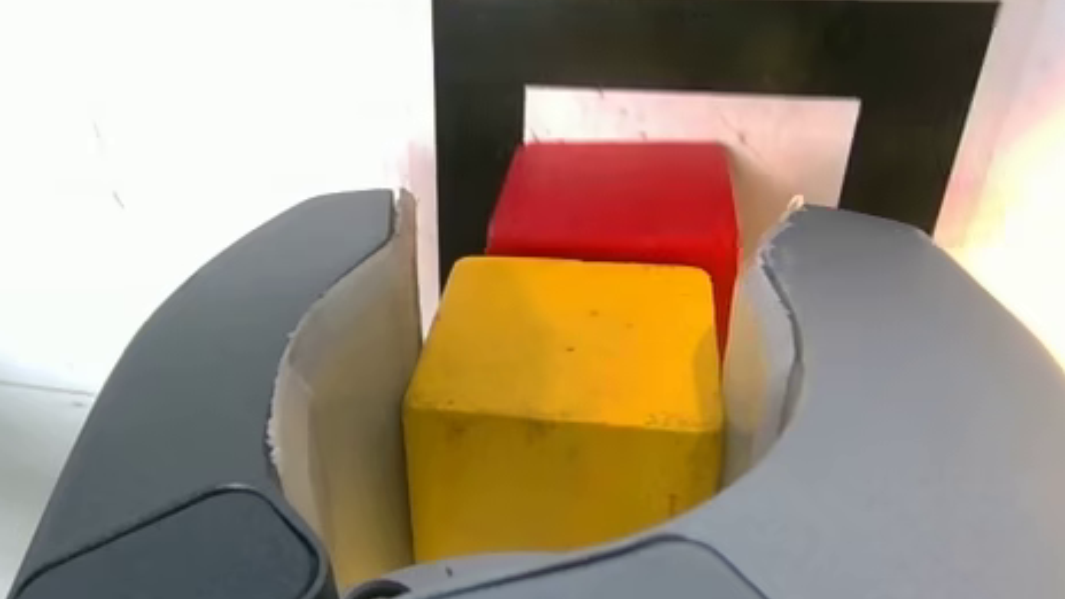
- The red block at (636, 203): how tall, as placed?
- 4.5 centimetres
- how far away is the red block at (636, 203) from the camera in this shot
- 15.0 centimetres
